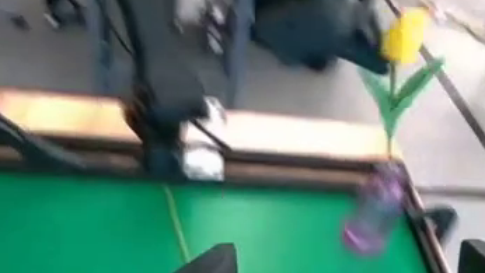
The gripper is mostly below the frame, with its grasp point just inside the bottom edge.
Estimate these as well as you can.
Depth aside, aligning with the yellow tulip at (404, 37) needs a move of 84 mm to the right and 39 mm up.
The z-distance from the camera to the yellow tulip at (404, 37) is 407 mm.
